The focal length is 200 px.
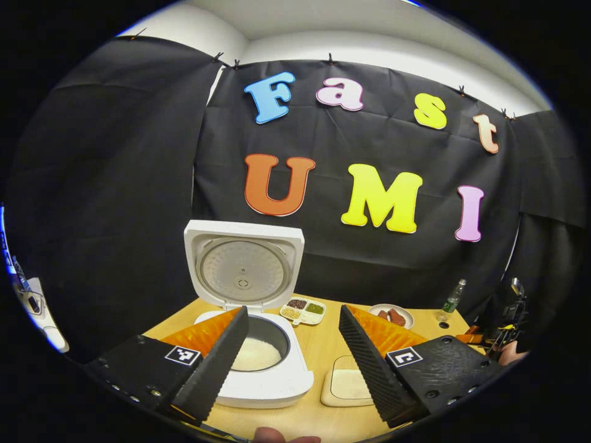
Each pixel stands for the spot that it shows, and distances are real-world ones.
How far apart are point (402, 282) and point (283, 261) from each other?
650 mm

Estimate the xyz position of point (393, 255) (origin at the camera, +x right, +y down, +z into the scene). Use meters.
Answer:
(0.409, 0.159, 0.740)

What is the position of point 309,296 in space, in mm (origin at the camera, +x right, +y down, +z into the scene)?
(57, 345, 736)

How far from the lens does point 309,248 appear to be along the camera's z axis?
2.637 ft

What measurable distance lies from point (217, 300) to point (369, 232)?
630 millimetres

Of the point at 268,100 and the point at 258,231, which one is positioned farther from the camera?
the point at 268,100

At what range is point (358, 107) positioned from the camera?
70.0 cm

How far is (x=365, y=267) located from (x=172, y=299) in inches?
36.71

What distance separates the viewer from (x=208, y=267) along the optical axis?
0.357 m

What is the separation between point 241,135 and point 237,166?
0.576 feet

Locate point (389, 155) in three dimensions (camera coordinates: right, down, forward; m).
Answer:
(0.393, -0.317, 0.711)

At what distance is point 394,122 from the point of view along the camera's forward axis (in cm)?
67.8

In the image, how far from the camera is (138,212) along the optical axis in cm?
59.2

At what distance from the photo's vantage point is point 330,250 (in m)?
0.791

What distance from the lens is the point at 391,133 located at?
693mm

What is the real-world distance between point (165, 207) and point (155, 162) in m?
0.227

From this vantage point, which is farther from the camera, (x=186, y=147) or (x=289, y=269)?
(x=186, y=147)

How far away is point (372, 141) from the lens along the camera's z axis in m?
0.722

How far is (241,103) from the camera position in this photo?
2.540ft

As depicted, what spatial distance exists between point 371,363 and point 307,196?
756 mm

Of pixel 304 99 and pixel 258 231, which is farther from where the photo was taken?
pixel 304 99
